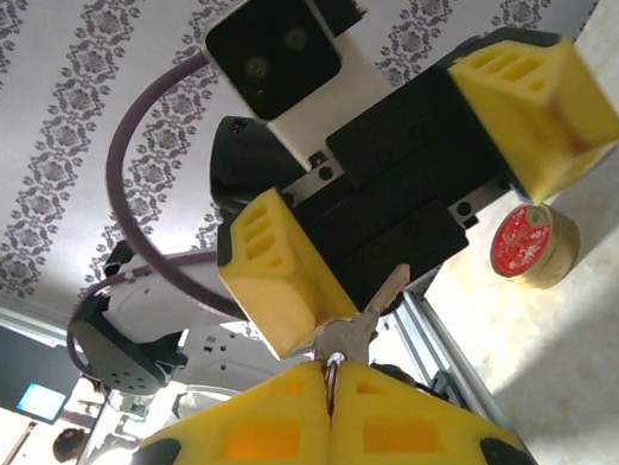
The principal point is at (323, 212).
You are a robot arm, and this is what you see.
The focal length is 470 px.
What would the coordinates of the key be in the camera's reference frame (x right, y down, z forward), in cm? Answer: (0.5, 2.6, 9.8)
